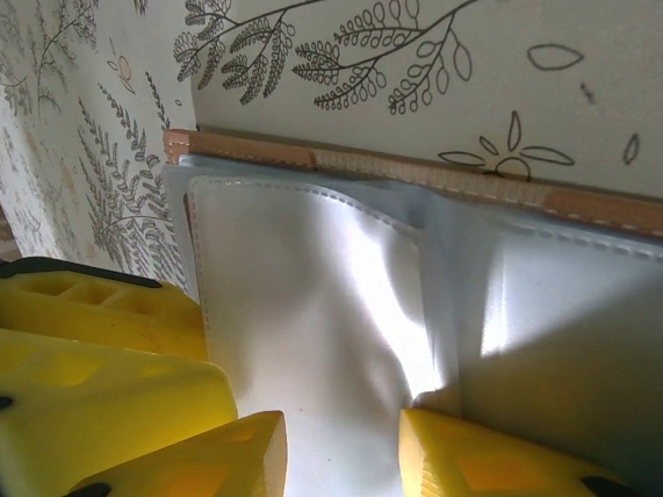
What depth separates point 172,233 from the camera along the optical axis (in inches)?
6.45

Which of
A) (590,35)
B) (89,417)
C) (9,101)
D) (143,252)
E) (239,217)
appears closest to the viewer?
(590,35)

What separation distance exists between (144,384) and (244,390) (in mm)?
43

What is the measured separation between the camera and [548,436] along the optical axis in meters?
0.07

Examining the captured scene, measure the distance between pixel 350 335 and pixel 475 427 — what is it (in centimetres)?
3.0

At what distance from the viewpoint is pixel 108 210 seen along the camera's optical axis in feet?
0.69

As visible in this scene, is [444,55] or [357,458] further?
[357,458]

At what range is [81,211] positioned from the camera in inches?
9.80

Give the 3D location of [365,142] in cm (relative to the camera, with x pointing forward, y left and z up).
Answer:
(8.2, -0.6, 1.9)

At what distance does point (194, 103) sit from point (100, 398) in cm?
7.8

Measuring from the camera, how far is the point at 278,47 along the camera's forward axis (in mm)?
90

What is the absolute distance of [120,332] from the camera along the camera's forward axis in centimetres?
10.5

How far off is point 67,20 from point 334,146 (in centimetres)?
14.0

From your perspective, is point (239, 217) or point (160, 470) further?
point (239, 217)

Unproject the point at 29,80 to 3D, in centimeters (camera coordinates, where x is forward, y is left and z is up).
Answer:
(23.4, 15.5, 8.6)

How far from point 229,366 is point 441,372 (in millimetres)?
60

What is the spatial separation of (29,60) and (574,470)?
0.27 meters

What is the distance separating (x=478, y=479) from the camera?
0.06m

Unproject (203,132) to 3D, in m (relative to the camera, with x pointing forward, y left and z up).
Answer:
(0.122, 0.034, 0.031)

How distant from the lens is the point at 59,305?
105 mm

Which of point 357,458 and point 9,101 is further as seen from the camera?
point 9,101

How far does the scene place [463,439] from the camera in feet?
0.24

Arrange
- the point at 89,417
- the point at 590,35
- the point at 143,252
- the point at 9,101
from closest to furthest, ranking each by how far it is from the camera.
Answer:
1. the point at 590,35
2. the point at 89,417
3. the point at 143,252
4. the point at 9,101
